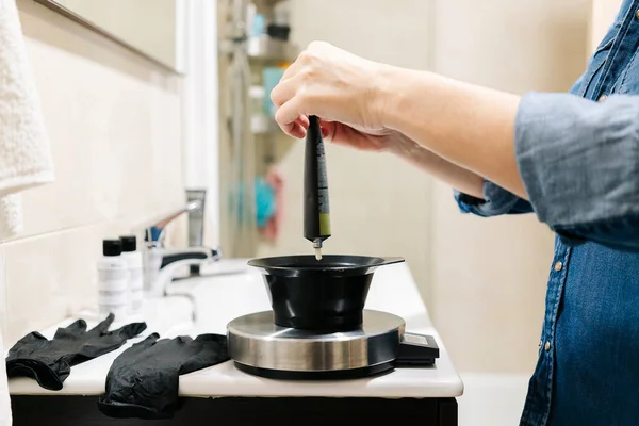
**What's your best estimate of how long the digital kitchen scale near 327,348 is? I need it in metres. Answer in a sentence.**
At full length, the digital kitchen scale near 327,348 measures close to 0.200 metres.

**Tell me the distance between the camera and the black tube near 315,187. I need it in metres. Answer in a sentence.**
Measured from the camera, the black tube near 315,187 is 1.004 metres away.

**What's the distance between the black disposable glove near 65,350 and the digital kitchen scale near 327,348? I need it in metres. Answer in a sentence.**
The real-world distance between the black disposable glove near 65,350 and the digital kitchen scale near 327,348 is approximately 0.286 metres.

